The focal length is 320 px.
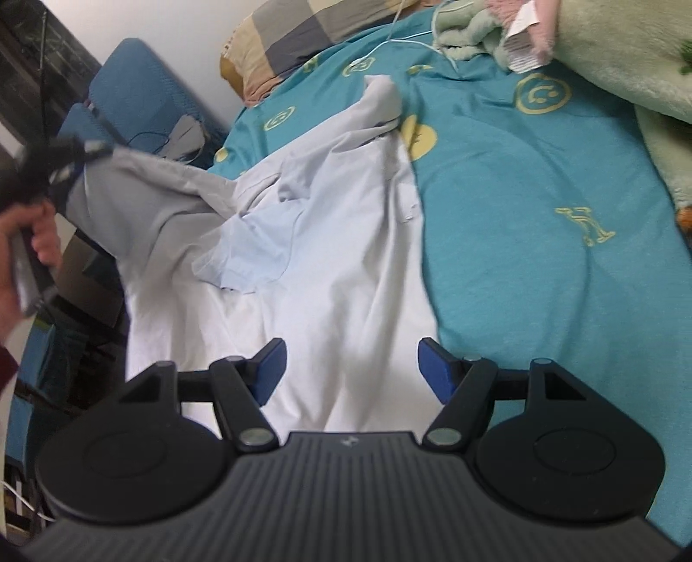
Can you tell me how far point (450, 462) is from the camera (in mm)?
50

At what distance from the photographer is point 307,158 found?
28.7cm

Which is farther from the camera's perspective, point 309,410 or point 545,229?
point 545,229

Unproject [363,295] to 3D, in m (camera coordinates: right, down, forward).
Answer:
(0.008, 0.018, 0.220)

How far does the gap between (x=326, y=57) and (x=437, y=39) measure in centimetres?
28.2

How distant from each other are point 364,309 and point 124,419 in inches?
6.85

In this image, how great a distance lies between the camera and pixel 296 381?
0.644 ft

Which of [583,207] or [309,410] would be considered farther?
[583,207]

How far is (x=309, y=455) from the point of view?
0.052 m

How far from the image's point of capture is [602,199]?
0.676 ft

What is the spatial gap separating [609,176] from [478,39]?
320 millimetres

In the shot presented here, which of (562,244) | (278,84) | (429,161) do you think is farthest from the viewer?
(278,84)

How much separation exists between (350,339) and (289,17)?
33.98 inches

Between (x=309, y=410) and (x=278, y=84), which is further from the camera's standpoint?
(x=278, y=84)

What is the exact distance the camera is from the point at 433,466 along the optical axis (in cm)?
4.9

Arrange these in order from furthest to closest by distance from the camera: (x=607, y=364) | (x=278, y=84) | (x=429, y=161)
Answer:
(x=278, y=84)
(x=429, y=161)
(x=607, y=364)

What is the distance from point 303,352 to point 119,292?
1.387 metres

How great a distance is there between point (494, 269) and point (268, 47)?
32.94 inches

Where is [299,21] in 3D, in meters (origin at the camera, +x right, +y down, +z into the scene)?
(-0.136, -0.645, 0.648)

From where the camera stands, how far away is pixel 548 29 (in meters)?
0.176

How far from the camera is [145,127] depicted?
1025mm

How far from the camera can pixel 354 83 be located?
503 millimetres

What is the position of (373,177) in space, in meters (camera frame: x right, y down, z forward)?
(0.019, -0.079, 0.268)
